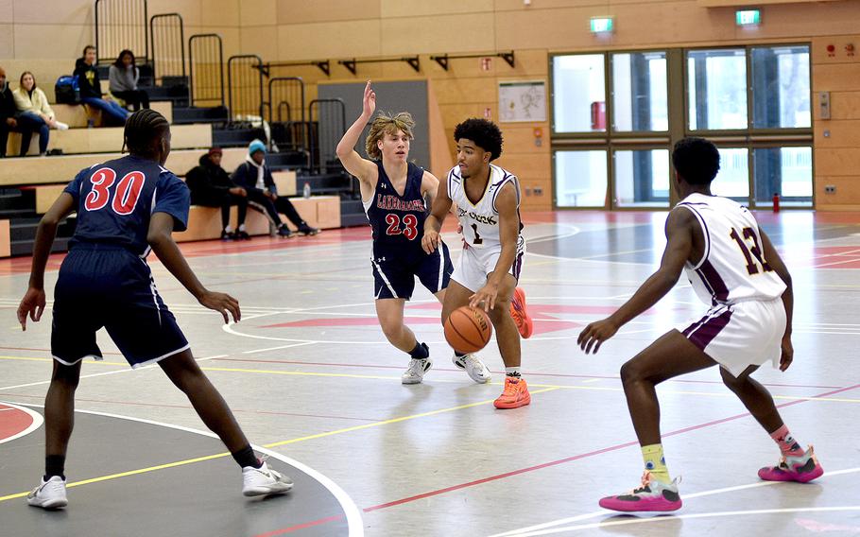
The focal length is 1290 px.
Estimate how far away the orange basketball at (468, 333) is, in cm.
725.8
